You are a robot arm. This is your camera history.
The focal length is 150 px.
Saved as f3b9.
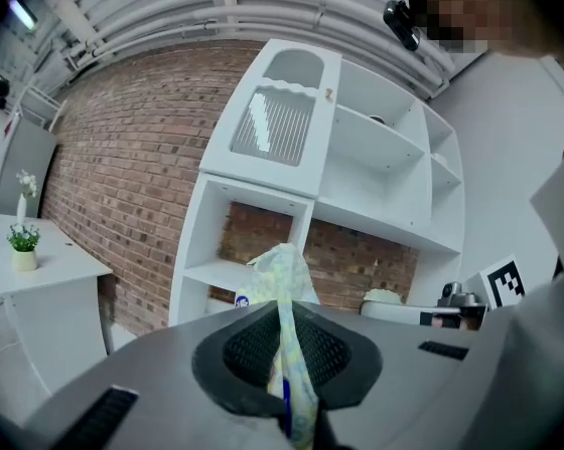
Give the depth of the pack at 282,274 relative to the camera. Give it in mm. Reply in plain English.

The pack at 282,274 is at a depth of 118 mm.

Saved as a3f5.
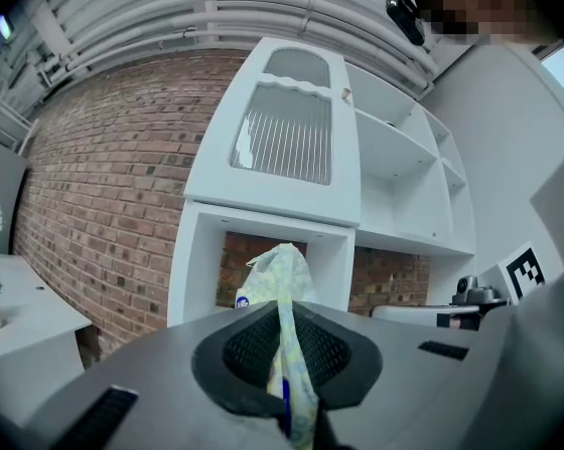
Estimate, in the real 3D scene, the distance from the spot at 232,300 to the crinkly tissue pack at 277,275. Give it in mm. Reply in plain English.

As the crow flies, the spot at 232,300 to the crinkly tissue pack at 277,275 is 469 mm.

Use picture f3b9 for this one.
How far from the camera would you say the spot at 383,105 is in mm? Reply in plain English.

The spot at 383,105 has a depth from the camera of 557 mm.

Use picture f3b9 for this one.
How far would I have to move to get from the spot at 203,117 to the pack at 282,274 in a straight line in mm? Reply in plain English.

The spot at 203,117 and the pack at 282,274 sit about 937 mm from each other.

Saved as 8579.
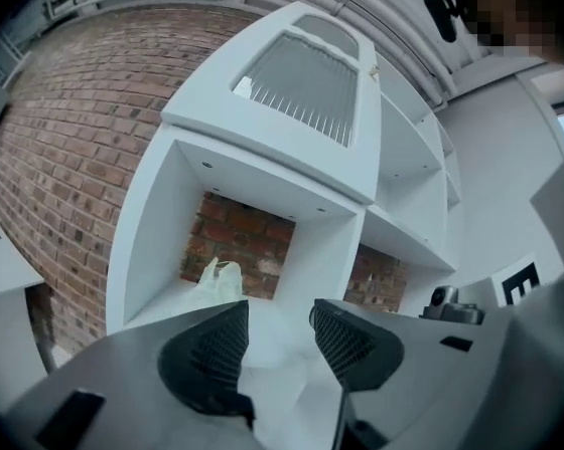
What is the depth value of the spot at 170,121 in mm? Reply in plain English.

The spot at 170,121 is at a depth of 133 mm.

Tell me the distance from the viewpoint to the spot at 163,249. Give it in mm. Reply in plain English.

The range from the camera to the spot at 163,249 is 207 mm.

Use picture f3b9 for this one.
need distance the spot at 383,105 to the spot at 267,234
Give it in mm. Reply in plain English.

Straight-line distance, the spot at 383,105 to the spot at 267,234: 853 mm.

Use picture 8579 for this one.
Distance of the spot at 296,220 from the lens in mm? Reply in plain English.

The spot at 296,220 has a depth from the camera of 399 mm.

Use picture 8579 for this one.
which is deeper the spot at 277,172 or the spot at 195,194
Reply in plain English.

When the spot at 277,172 and the spot at 195,194 are compared by camera distance, the farther is the spot at 195,194.

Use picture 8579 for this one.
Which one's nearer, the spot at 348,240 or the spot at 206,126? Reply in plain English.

Of the spot at 348,240 and the spot at 206,126, the one in front from the camera's view is the spot at 206,126.

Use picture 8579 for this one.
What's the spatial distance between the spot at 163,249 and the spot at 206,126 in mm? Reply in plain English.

The Euclidean distance from the spot at 163,249 to the spot at 206,126 measures 195 mm.

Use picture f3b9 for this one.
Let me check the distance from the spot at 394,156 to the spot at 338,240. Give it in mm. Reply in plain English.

The distance of the spot at 394,156 from the spot at 338,240 is about 448 mm.

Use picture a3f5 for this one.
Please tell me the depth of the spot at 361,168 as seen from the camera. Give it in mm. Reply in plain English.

The picture puts the spot at 361,168 at a depth of 573 mm.

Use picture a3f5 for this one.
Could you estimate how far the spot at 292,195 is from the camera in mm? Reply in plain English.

The picture puts the spot at 292,195 at a depth of 239 mm.

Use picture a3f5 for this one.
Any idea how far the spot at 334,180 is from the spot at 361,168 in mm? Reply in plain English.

Measured point to point, the spot at 334,180 and the spot at 361,168 are 427 mm apart.

